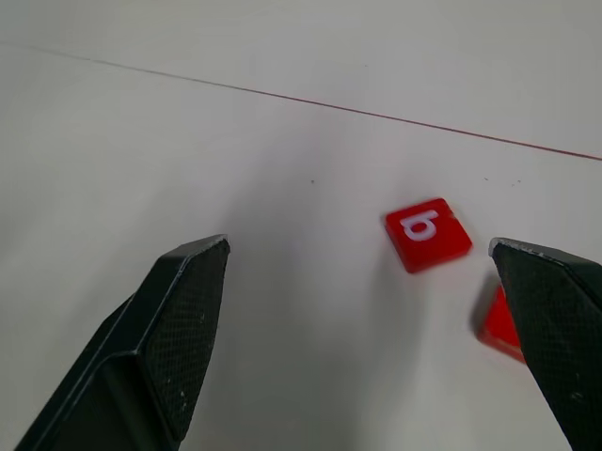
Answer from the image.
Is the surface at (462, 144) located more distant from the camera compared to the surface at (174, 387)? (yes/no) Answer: Yes
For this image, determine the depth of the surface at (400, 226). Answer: About 6.8 inches.
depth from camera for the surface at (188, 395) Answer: About 2.9 inches.
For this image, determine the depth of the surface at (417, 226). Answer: Approximately 6.8 inches.
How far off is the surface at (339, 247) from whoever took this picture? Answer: Looks like 7.0 inches.
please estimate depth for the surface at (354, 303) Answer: Its depth is about 6.4 inches.
